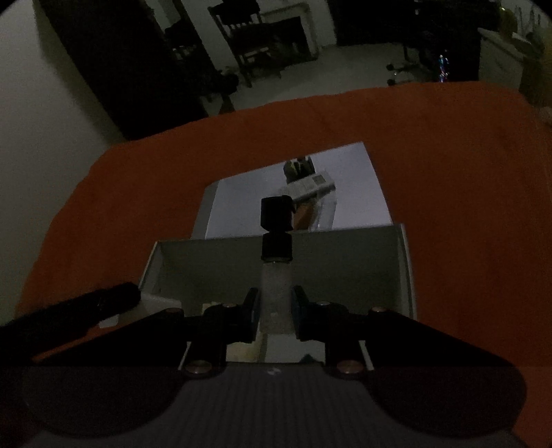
Is the point at (160,249) nearer the camera than the point at (129,260) is?
[1] No [2] Yes
2
Is the point at (385,129) nearer the camera than the point at (300,18) is?
[1] Yes [2] No
1
Is the point at (382,142) nearer the camera than the point at (128,223) is?
[1] Yes [2] No
1
